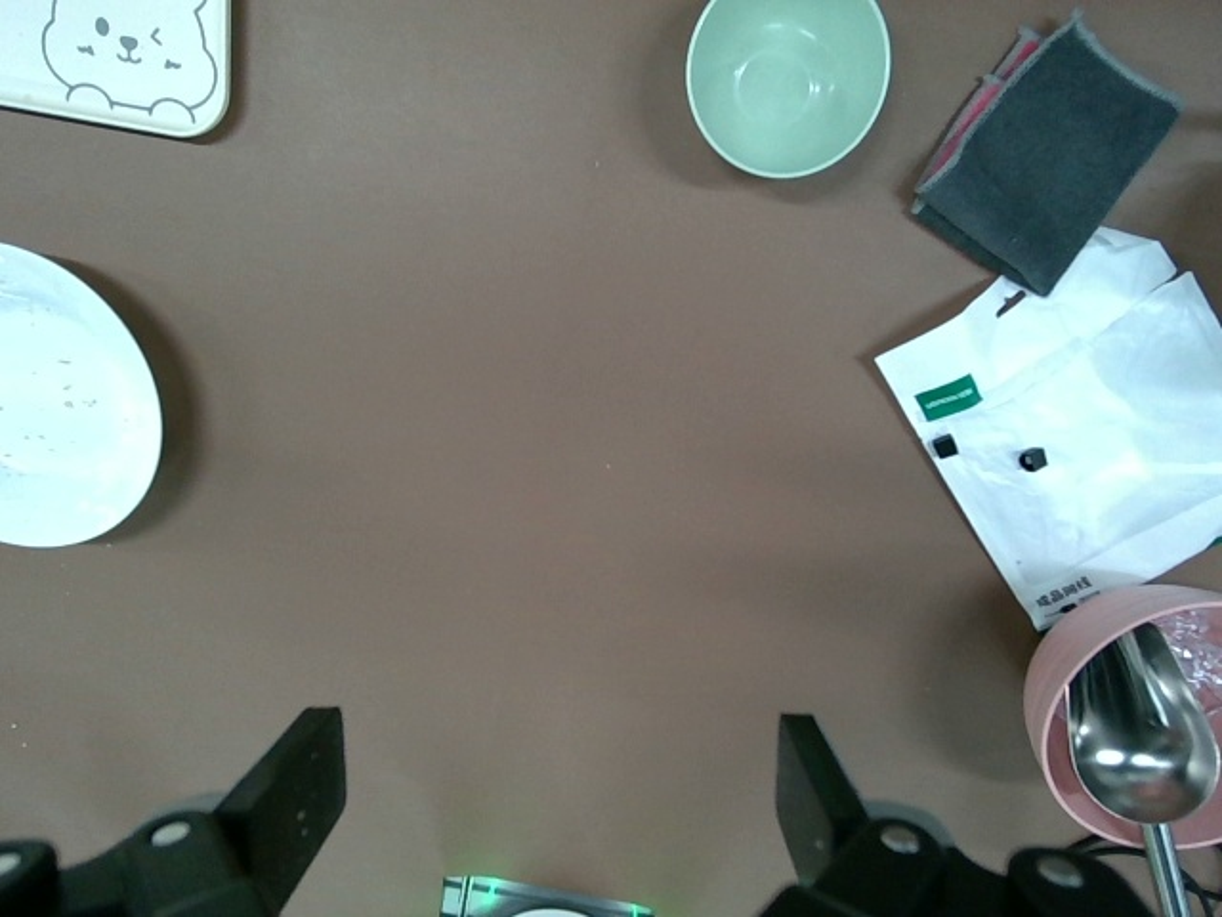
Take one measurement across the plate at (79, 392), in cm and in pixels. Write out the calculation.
True size ≈ 19.7 cm
Opposite edges: (81, 281), (81, 541)
Size in pixels = 541 − 281 = 260 px
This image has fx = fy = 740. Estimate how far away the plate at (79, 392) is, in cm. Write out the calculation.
Depth = focal length × true size ÷ size in pixels = 740 × 19.7 ÷ 260 = 56.1 cm
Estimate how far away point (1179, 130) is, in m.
0.487
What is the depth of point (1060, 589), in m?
0.572
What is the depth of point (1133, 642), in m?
0.530
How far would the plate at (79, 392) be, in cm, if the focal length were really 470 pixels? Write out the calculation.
Depth = focal length × true size ÷ size in pixels = 470 × 19.7 ÷ 260 = 35.6 cm
